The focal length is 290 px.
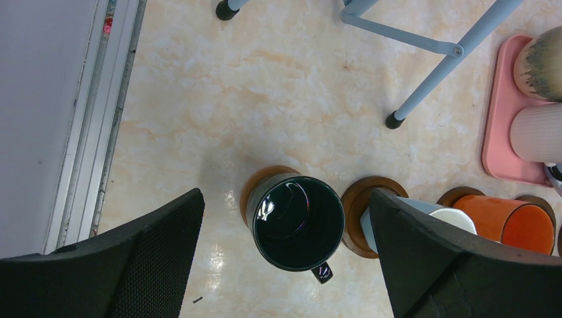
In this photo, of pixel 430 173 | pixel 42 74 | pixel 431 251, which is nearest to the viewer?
pixel 431 251

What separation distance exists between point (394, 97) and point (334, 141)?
10.7 centimetres

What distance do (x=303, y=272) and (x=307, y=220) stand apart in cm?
7.5

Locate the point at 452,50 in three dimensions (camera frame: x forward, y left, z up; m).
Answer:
(0.237, -0.140, 0.091)

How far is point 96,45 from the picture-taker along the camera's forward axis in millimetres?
301

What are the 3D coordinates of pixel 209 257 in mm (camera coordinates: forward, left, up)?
(332, 88, -114)

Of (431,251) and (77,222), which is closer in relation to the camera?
(431,251)

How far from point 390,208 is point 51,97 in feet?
1.131

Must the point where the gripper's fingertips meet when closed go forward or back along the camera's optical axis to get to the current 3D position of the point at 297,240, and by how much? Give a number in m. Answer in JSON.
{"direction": "forward", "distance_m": 0.180}

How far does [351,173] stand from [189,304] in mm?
252

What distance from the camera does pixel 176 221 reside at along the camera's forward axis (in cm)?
11.1

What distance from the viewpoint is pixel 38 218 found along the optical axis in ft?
0.971

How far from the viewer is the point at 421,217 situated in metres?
0.102

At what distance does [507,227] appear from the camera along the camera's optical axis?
1.175 feet

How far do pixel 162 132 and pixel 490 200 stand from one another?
419 millimetres

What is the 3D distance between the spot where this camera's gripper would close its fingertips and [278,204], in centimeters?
19.4

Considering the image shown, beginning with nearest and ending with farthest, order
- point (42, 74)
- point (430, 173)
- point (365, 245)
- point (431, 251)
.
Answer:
point (431, 251) → point (42, 74) → point (365, 245) → point (430, 173)

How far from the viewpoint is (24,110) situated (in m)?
0.284

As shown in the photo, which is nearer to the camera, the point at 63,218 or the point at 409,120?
the point at 63,218

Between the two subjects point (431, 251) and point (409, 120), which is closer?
point (431, 251)

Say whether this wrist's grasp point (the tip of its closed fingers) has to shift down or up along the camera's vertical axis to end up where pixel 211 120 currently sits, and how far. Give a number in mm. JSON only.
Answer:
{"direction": "up", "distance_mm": 63}

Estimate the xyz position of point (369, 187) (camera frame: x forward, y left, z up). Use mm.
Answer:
(372, -109, -37)

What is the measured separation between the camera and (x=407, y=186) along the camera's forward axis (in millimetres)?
399

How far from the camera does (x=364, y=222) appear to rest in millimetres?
362

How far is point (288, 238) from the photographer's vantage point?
0.339 meters

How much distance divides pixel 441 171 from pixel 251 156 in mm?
278

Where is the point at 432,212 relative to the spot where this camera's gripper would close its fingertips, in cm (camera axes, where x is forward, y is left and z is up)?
(11.8, -13.8, -3.1)
